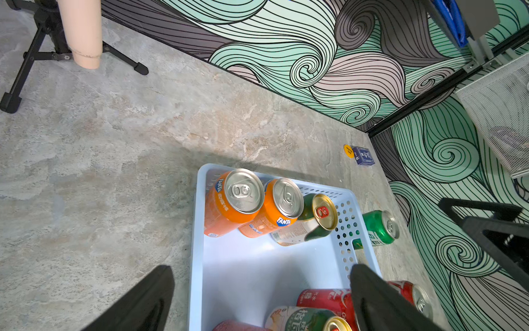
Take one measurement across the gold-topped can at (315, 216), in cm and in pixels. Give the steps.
True span ≈ 10.0 cm
Opposite edges: (290, 245), (330, 199)
Span in the image = √((330 - 290)² + (245 - 199)²) = 61 px
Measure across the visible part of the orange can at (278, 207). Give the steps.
True span ≈ 9.4 cm
Opposite edges: (260, 236), (294, 182)
Span in the image = √((294 - 260)² + (236 - 182)²) = 64 px
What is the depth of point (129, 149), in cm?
28.3
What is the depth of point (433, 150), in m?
0.678
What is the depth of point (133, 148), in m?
0.286
